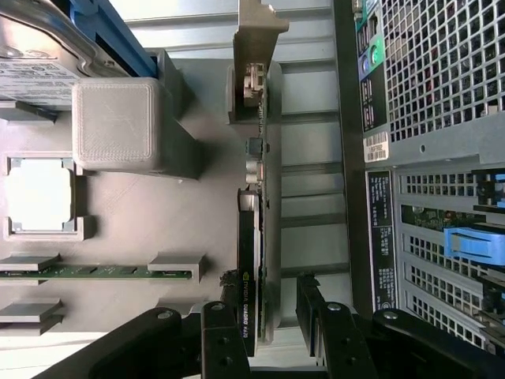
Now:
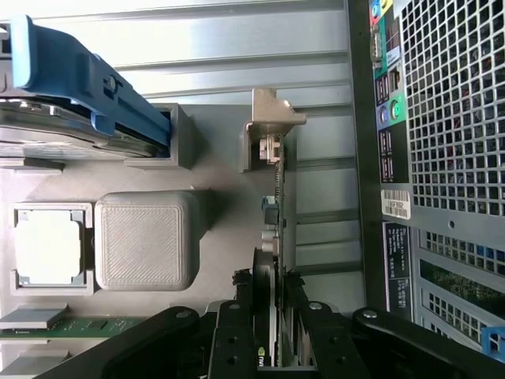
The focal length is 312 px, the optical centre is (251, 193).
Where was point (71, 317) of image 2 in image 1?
[62, 264]
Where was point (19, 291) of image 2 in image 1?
[11, 237]
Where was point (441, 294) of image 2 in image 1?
[420, 234]
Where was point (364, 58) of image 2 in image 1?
[345, 9]
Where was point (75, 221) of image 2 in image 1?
[66, 168]
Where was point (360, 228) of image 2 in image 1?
[344, 179]
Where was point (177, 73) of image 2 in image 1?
[167, 29]
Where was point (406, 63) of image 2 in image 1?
[383, 5]
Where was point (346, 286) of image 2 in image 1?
[330, 237]
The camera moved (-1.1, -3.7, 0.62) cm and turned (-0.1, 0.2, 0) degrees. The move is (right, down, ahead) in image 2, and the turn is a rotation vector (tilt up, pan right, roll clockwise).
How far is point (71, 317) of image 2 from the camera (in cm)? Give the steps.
In image 1: (62, 264)
Lens distortion: small
Without the rotation = (62, 264) rotated by (0.1, -0.2, 0) degrees = (61, 264)
Shift in y = 264 - 317 = -53 px
Pixels from centre = 264 - 193 = 71 px
Depth = (focal length × move down - pixels from centre × move ahead) / shift = (312 × (-3.7) - 71 × 0.62) / (-53) = (-1154.4 - 44.02) / (-53) = -1198.42 / (-53) = 22.6 cm
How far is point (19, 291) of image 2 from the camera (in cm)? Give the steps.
In image 1: (11, 237)
Lens distortion: small
Without the rotation = (11, 237) rotated by (0.1, -0.2, 0) degrees = (9, 237)
Shift in y = 237 - 291 = -54 px
Pixels from centre = 237 - 193 = 44 px
Depth = (focal length × move down - pixels from centre × move ahead) / shift = (312 × (-3.7) - 44 × 0.62) / (-54) = (-1154.4 - 27.28) / (-54) = -1181.68 / (-54) = 21.9 cm
